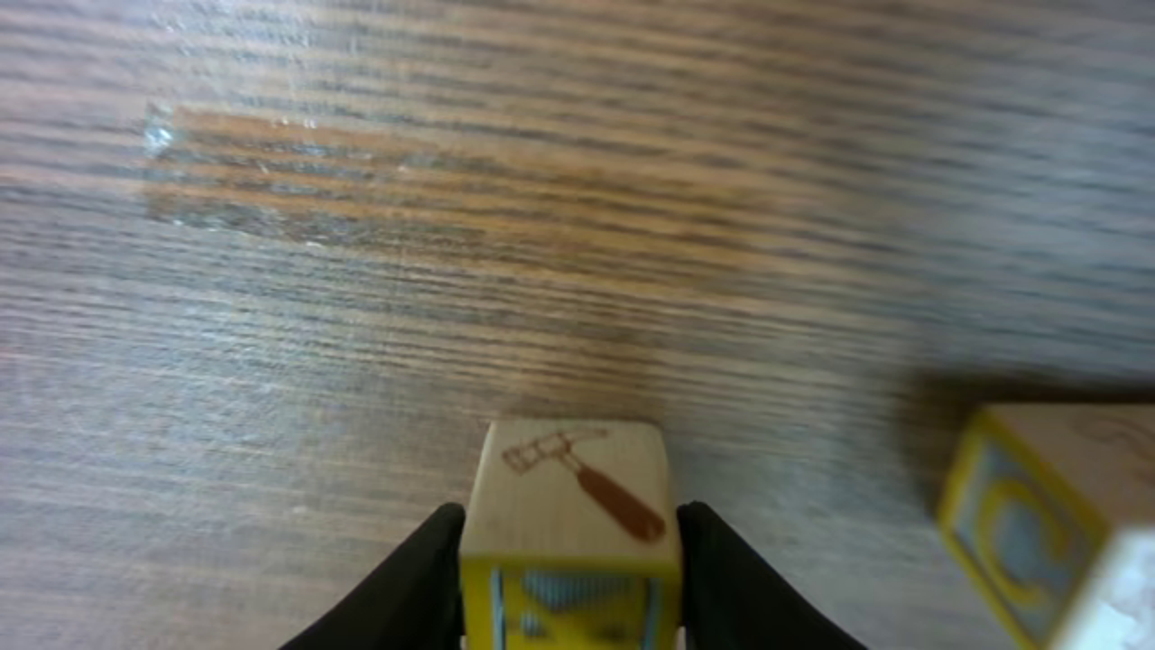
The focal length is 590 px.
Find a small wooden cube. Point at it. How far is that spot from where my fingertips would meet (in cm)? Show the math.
Where the fingertips would meet: pixel (573, 534), depth ≈ 9.5 cm
Small wooden cube: pixel (571, 542), depth ≈ 7.7 cm
Forward = object depth - fingertip depth = 7.7 - 9.5 = -1.8 cm
Right of the fingertips ≈ 0.0 cm
Down from the fingertips ≈ -0.5 cm
Distance = sqrt(forward^2 + right^2 + down^2) = sqrt((-1.8)^2 + 0.0^2 + (-0.5)^2) = 1.9 cm
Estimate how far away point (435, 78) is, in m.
0.079
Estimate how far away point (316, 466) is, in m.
0.109
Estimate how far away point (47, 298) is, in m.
0.095
